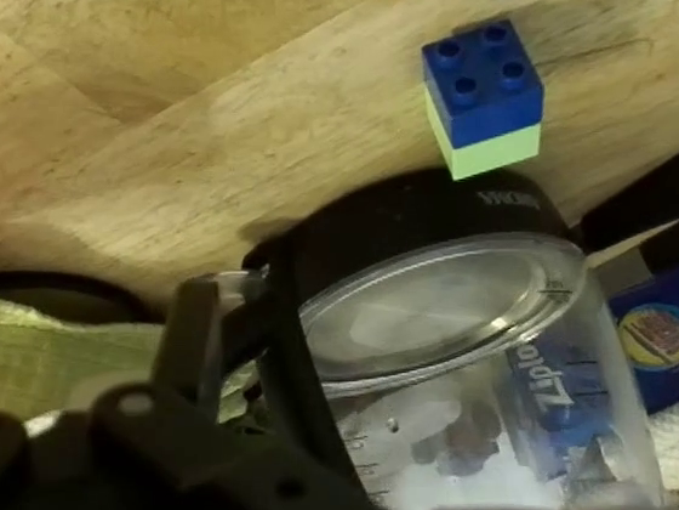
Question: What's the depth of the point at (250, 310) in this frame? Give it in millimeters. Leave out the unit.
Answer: 360

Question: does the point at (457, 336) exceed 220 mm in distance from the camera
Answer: yep

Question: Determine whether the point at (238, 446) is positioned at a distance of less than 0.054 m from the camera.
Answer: nope

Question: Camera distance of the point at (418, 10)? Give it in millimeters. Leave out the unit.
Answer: 286

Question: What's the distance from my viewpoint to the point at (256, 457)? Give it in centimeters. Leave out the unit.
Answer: 9.7

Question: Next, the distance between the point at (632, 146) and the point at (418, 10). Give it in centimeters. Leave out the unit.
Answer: 16.6

